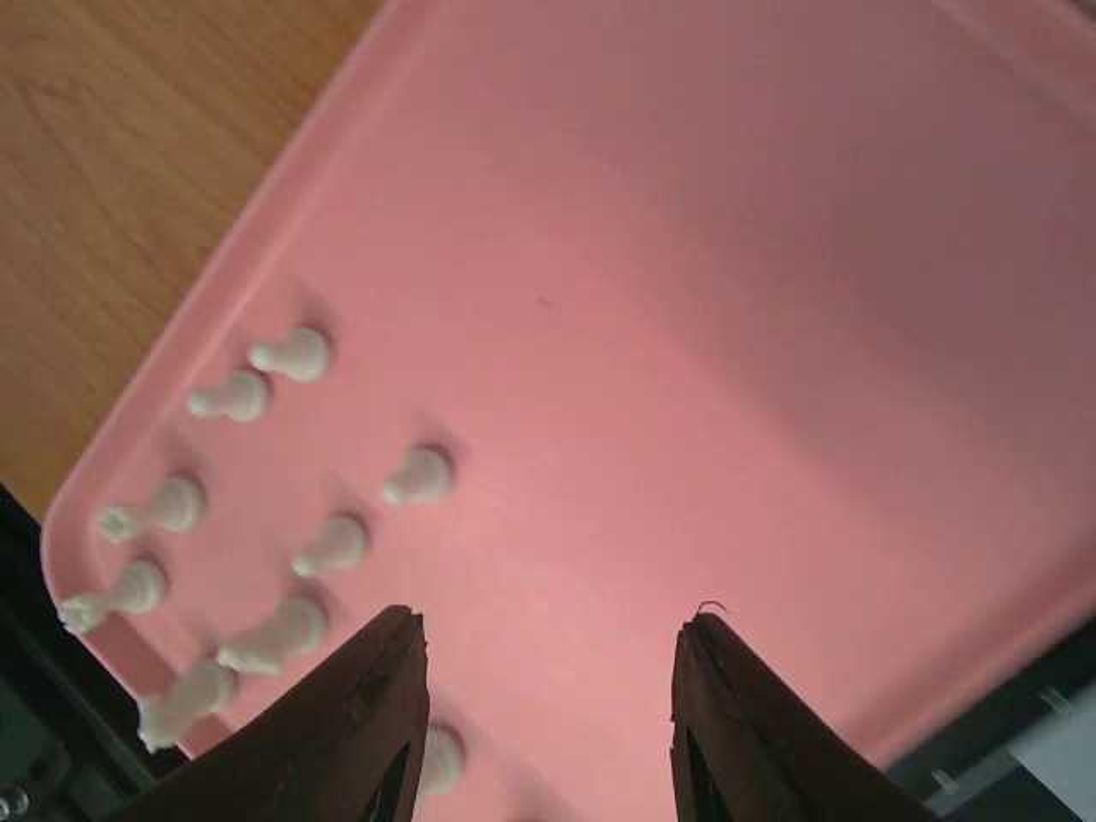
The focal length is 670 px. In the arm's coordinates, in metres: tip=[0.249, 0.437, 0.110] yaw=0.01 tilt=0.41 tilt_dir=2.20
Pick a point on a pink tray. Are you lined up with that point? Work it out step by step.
Pink tray: at (725, 278)
Going straight down, the gripper lands at: (640, 498)
Gap right in the picture: about 0.021 m
Gap up in the picture: about 0.059 m
Picture right, in the arm's axes = (cos(yaw), sin(yaw)) = (cos(0.01), sin(0.01)) = (1.000, 0.010)
Picture up, in the arm's axes = (-sin(yaw), cos(yaw)) = (-0.010, 1.000)
Move = gap right * picture right + gap up * picture up = 0.021 * (1.000, 0.010) + 0.059 * (-0.010, 1.000) = (0.020, 0.059) m
New position = tip + move = (0.249, 0.437) + (0.020, 0.059) = (0.269, 0.496) m
Length of the move = sqrt(0.020^2 + 0.059^2) = 0.062 m
Lined up (within 0.02 m)? 0.062 >= 0.02, so no
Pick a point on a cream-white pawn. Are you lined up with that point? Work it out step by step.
Cream-white pawn: at (139, 589)
Going straight down, the gripper lands at: (640, 498)
Gap right in the picture: about -0.161 m
Gap up in the picture: about -0.039 m
Picture right, in the arm's axes = (cos(yaw), sin(yaw)) = (cos(0.01), sin(0.01)) = (1.000, 0.010)
Picture up, in the arm's axes = (-sin(yaw), cos(yaw)) = (-0.010, 1.000)
Move = gap right * picture right + gap up * picture up = -0.161 * (1.000, 0.010) + (-0.039) * (-0.010, 1.000) = (-0.161, -0.041) m
New position = tip + move = (0.249, 0.437) + (-0.161, -0.041) = (0.088, 0.396) m
Length of the move = sqrt((-0.161)^2 + (-0.041)^2) = 0.166 m
Lined up (within 0.02 m)? 0.166 >= 0.02, so no
